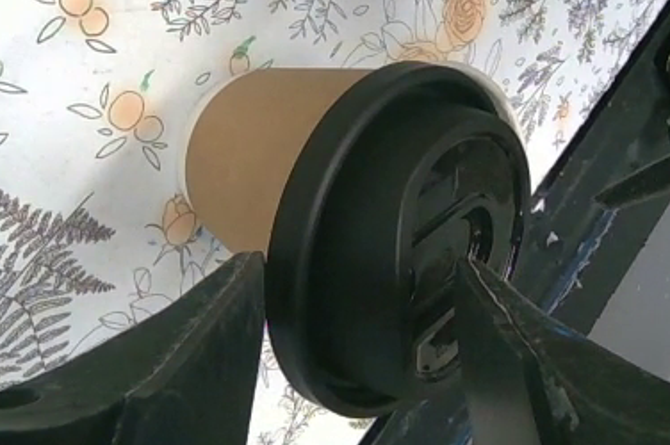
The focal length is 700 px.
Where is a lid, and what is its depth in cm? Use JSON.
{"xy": [408, 182], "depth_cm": 14.4}
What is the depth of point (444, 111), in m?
0.161
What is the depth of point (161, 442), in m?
0.076
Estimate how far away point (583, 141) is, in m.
0.400
